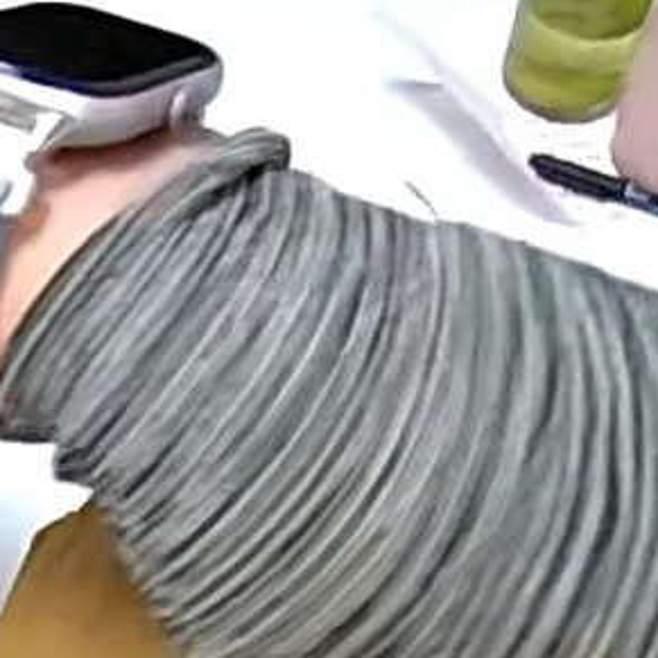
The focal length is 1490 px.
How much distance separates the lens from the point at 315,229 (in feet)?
0.730

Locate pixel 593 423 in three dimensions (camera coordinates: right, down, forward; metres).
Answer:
(0.039, 0.014, 0.225)

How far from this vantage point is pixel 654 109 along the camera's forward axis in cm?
77.0

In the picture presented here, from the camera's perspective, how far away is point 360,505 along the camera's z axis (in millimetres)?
209

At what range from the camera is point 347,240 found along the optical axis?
0.738 feet

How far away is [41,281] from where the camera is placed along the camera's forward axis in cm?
21.1

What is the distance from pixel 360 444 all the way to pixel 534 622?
34mm

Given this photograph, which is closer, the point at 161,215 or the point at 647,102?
the point at 161,215

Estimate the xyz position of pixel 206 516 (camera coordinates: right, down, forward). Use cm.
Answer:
(-1.7, 2.6, 21.2)

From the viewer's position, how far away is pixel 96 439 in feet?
0.699

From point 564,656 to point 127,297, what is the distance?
0.078 m

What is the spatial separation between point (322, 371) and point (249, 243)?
22 mm

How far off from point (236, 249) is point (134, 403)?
0.087ft

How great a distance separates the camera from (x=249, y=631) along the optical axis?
0.215 meters

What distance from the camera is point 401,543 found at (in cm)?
21.0

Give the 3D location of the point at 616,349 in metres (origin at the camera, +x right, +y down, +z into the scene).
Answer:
(0.045, 0.003, 0.237)

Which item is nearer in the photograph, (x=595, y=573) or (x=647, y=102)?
(x=595, y=573)

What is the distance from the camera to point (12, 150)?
0.207m

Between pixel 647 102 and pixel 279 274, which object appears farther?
pixel 647 102

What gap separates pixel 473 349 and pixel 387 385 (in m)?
0.016

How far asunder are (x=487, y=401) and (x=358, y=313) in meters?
0.023
